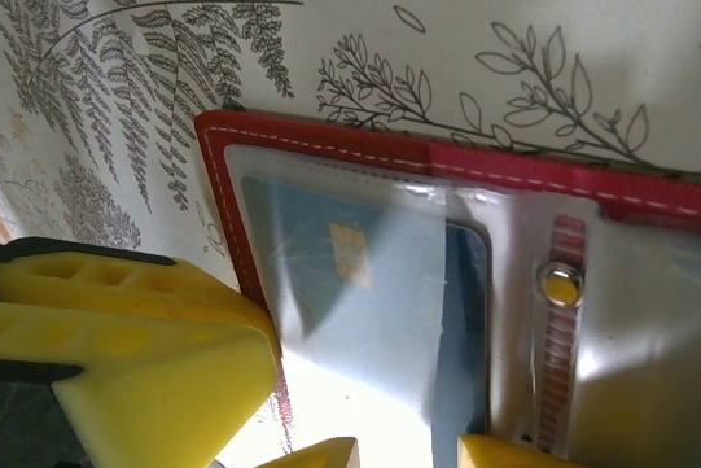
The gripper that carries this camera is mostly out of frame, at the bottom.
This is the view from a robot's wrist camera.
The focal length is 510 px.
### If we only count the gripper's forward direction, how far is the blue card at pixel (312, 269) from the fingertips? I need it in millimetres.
22 millimetres

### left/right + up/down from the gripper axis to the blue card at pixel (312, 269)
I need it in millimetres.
left by 19 millimetres; up by 28 millimetres

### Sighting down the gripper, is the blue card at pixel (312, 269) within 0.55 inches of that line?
no

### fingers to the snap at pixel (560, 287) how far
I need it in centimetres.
4.5 centimetres

